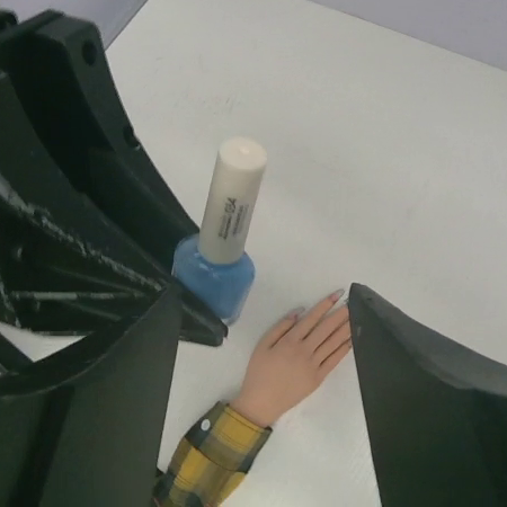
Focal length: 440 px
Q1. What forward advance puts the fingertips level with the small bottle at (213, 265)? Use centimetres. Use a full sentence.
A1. The forward distance from the fingertips along the gripper's pointing direction to the small bottle at (213, 265) is 1.1 centimetres.

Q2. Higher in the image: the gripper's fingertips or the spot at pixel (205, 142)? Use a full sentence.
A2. In the image, the spot at pixel (205, 142) appears higher than the gripper's fingertips.

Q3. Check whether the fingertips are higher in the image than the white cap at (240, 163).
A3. No.

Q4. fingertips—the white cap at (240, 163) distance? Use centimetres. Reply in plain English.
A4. Straight-line range from the fingertips to the white cap at (240, 163): 4.7 centimetres.

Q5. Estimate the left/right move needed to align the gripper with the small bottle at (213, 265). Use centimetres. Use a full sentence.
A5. The lateral offset of the small bottle at (213, 265) from the gripper fingertips is 1.8 centimetres left.

